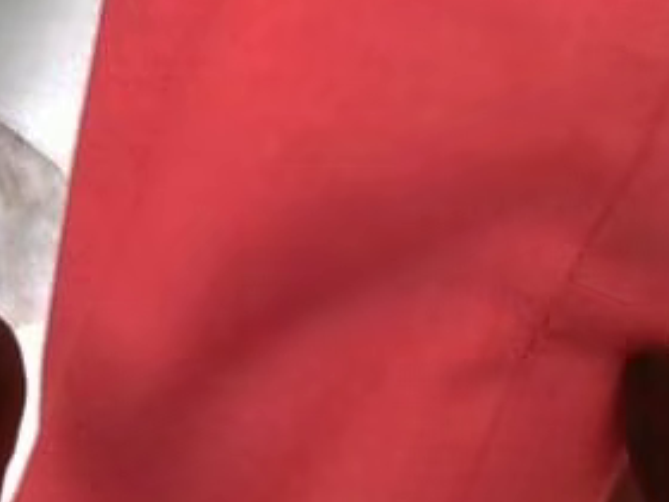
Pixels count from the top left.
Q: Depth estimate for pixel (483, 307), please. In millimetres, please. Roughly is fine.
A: 97 millimetres
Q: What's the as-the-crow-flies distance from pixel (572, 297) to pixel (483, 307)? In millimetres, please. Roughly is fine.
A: 8 millimetres
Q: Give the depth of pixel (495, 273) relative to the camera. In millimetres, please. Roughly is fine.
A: 97 millimetres
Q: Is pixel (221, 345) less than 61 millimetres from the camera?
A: no
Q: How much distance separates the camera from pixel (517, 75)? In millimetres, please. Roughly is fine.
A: 94 millimetres
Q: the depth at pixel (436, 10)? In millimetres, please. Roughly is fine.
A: 94 millimetres
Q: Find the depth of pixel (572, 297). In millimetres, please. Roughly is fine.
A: 96 millimetres
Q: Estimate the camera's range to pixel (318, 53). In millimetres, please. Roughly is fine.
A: 96 millimetres
